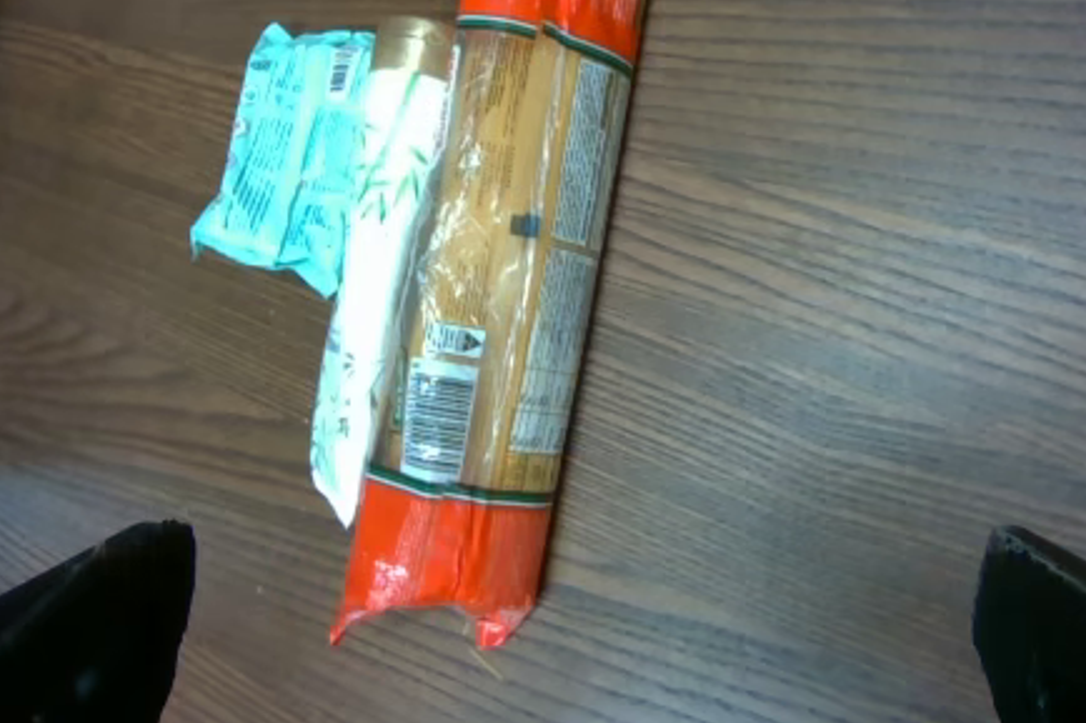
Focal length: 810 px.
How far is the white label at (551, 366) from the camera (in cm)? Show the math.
Actual size ≈ 8.1 cm
Edges: (535, 452), (574, 253)
Apparent size = √((574 − 535)² + (452 − 253)²) = 203 px
Distance = focal length × actual size / apparent size = 810 × 8.1 / 203 = 32.3 cm
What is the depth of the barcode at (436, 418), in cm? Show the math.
Actual size ≈ 4.3 cm
Edges: (428, 478), (444, 364)
Apparent size = √((444 − 428)² + (478 − 364)²) = 115 px
Distance = focal length × actual size / apparent size = 810 × 4.3 / 115 = 30.3 cm
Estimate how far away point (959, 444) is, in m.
0.290
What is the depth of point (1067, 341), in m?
0.282
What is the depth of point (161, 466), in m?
0.425
